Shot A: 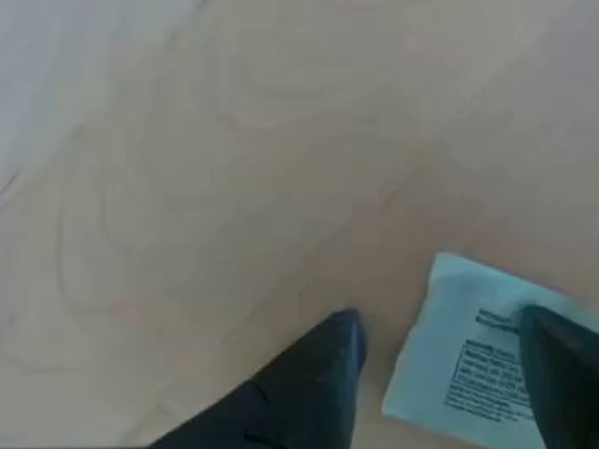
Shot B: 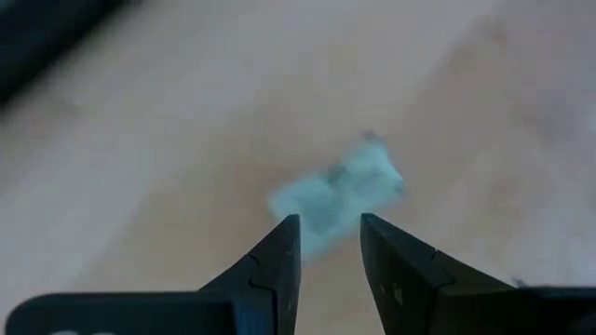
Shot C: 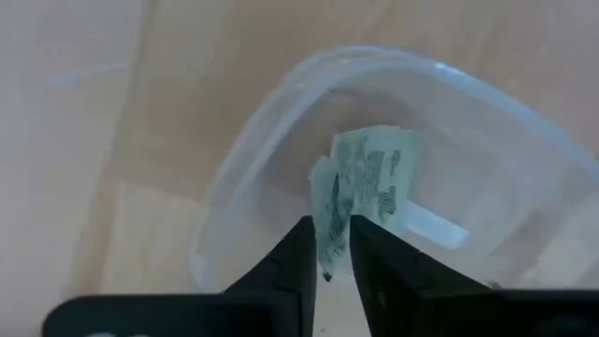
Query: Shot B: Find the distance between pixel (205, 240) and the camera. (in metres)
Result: Approx. 0.126 m.
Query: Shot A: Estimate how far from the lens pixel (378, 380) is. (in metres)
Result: Approx. 0.100 m.
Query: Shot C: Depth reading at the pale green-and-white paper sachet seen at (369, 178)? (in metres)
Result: Approx. 0.108 m.
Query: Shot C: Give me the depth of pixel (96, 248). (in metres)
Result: Approx. 0.119 m.
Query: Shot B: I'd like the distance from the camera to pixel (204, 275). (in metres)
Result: Approx. 0.126 m.
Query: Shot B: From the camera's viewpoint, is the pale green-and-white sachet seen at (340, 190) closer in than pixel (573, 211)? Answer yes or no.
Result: Yes.
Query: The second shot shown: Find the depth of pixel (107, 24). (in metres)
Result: Approx. 0.119 m.
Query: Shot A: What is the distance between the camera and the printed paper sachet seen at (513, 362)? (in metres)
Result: Approx. 0.098 m.
